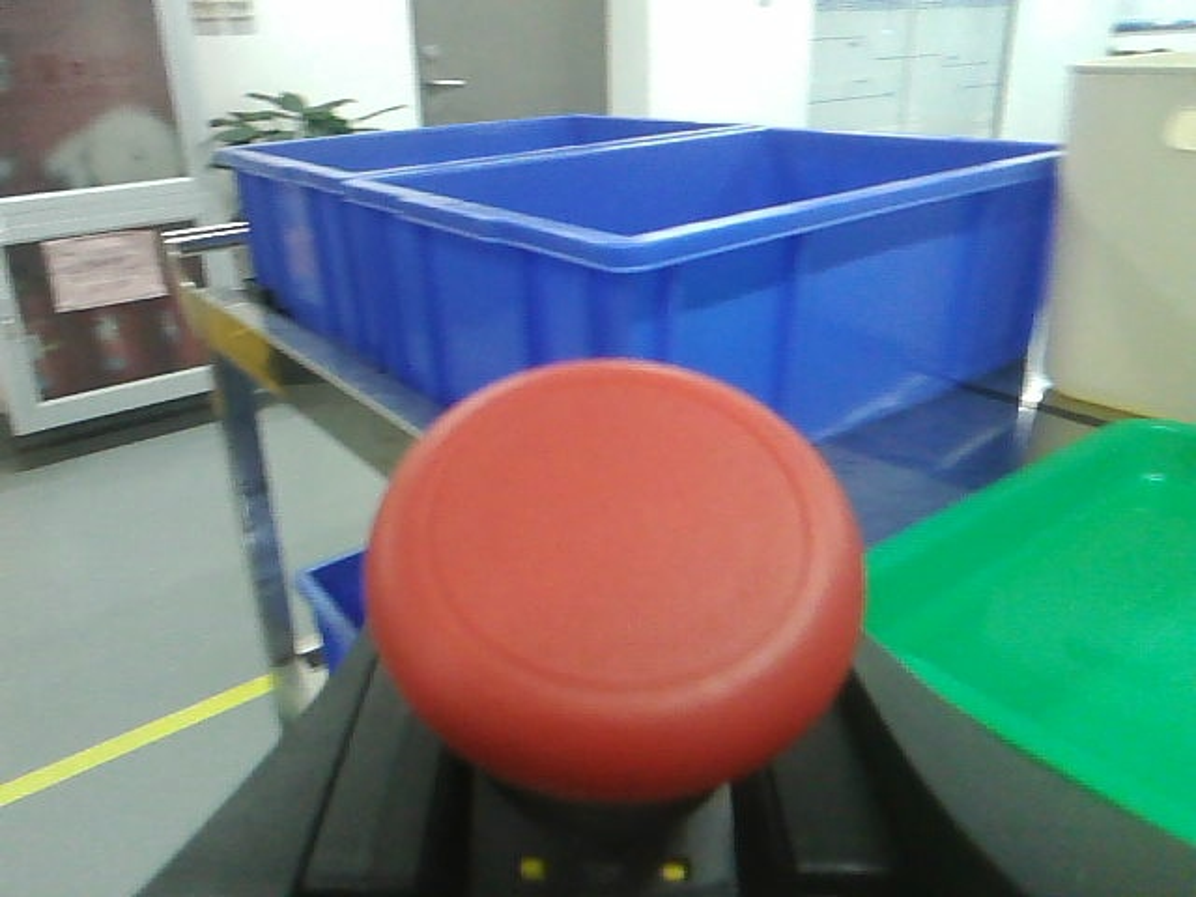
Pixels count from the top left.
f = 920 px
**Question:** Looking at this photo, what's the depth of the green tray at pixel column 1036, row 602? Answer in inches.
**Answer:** The camera is 17.1 inches from the green tray at pixel column 1036, row 602.

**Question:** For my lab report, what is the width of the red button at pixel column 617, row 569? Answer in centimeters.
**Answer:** I'd estimate 4.1 centimeters.

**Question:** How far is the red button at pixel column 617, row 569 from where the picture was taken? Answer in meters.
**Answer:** About 0.074 meters from the camera.

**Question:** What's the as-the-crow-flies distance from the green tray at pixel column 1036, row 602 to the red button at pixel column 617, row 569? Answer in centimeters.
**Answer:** I'd say 42.1 centimeters.

